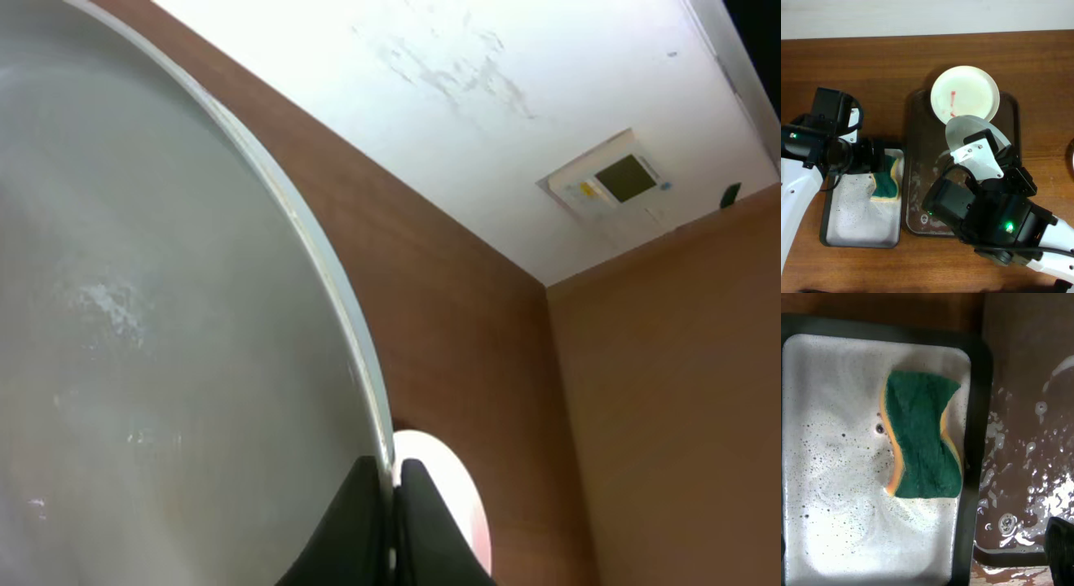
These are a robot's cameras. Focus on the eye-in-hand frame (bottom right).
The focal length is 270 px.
What is the separation between the fingertips and the sponge located at <922, 435>? Use m. 0.147
